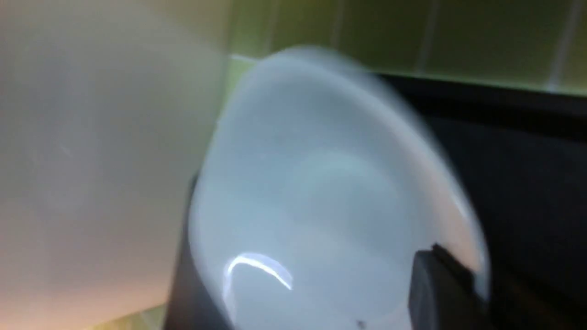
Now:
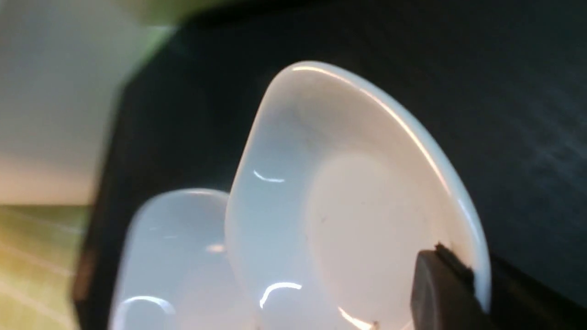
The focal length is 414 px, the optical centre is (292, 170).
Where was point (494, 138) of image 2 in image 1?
out of view
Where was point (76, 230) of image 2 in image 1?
out of view
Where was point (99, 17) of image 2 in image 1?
[159, 71]
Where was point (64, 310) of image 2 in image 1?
out of view
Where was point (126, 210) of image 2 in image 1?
out of view
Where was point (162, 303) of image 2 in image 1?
out of view
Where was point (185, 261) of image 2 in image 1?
out of view
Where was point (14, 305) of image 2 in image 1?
out of view
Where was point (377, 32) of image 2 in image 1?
out of view
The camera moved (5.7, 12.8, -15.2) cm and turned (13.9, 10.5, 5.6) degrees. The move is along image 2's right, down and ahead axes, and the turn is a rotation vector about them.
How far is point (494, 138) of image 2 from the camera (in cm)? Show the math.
Match in image 1: out of view, so can't triangulate
Depth ≈ 19.0 cm
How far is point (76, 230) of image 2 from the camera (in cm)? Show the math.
Match in image 1: out of view, so can't triangulate
Depth ≈ 35.5 cm
